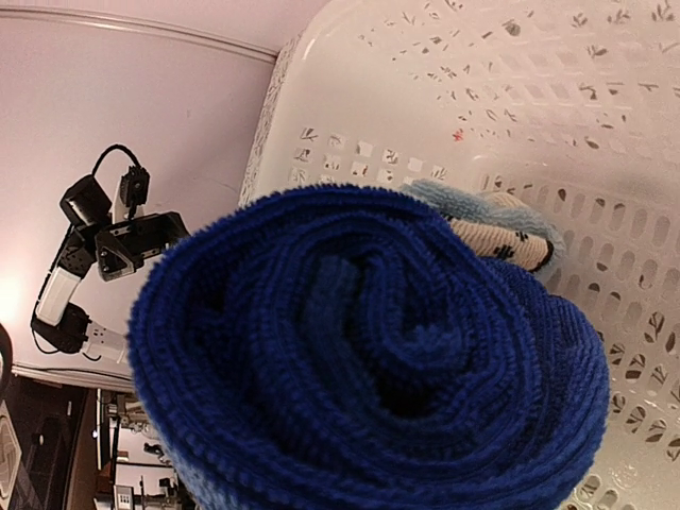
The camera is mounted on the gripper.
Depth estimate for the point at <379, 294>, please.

~2.6 inches.

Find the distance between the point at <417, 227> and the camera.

~2.8 inches.

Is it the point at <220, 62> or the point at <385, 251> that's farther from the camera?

The point at <220, 62>.

